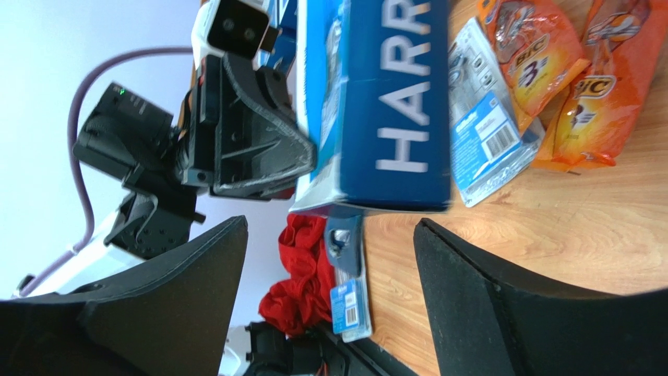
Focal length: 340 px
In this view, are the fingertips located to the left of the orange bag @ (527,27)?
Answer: yes
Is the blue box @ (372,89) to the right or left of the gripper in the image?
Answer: right
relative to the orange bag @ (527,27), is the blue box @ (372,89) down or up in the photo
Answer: down
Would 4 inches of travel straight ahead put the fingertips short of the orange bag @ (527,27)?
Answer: yes
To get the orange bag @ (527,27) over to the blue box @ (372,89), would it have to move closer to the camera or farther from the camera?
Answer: closer
